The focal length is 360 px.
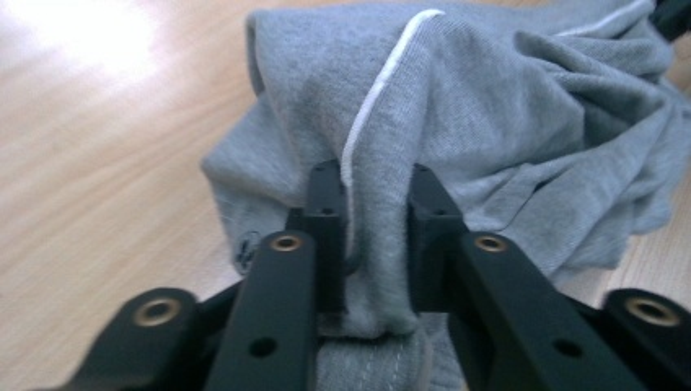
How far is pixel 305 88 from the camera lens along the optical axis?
11.8 cm

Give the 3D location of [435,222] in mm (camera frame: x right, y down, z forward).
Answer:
(21, 6, 82)

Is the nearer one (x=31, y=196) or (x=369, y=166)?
(x=369, y=166)

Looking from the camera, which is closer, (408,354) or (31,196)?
(408,354)

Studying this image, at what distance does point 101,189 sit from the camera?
18.5cm

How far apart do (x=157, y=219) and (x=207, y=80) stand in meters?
0.097

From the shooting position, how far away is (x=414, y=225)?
8.6 cm

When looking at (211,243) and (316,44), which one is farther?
(211,243)

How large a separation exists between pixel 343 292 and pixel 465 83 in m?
0.092

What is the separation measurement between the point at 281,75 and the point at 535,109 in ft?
0.334

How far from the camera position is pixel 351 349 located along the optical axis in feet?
0.318

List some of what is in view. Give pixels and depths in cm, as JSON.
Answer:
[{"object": "garment", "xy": [491, 123], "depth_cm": 14.0}]

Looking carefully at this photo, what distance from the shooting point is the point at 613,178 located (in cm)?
12.5

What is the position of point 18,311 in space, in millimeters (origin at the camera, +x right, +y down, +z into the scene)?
(-145, 52, 156)

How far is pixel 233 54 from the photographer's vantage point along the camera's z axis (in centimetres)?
23.6

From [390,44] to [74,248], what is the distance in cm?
17.4

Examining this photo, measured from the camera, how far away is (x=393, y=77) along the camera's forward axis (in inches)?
4.15

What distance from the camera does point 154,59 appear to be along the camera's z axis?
0.231 metres
